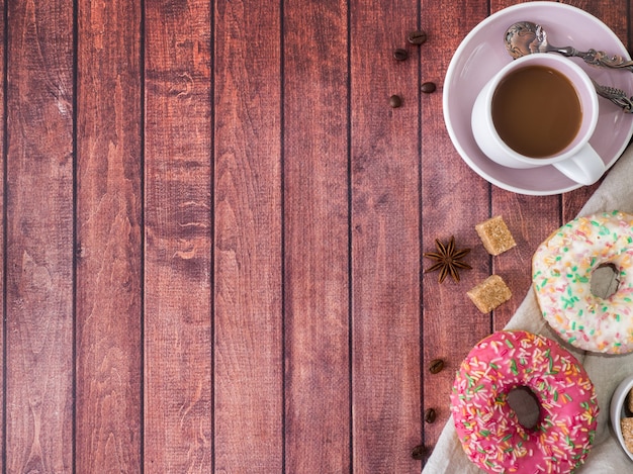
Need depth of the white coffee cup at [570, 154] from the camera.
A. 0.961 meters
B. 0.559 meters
B. 0.559 meters
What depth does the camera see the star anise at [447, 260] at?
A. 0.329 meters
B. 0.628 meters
B. 0.628 meters
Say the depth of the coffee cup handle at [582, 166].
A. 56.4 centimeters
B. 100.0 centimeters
A. 56.4 centimeters
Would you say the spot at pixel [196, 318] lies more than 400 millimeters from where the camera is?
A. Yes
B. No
A. Yes
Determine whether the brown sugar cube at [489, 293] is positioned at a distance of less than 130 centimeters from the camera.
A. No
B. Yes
B. Yes
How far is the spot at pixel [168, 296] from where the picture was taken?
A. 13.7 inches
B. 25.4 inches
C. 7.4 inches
B. 25.4 inches
